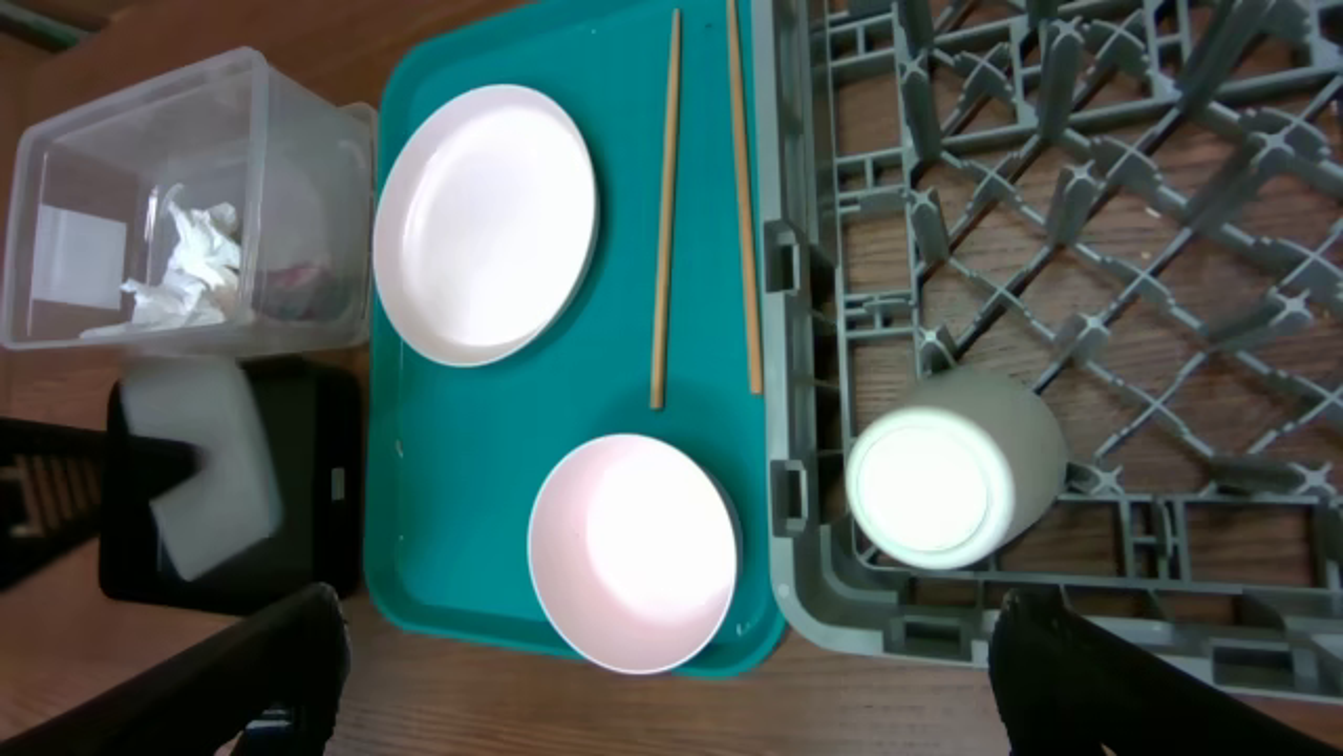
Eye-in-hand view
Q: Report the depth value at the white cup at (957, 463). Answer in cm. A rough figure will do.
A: 22
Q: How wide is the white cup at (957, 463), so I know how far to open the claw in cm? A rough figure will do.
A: 5
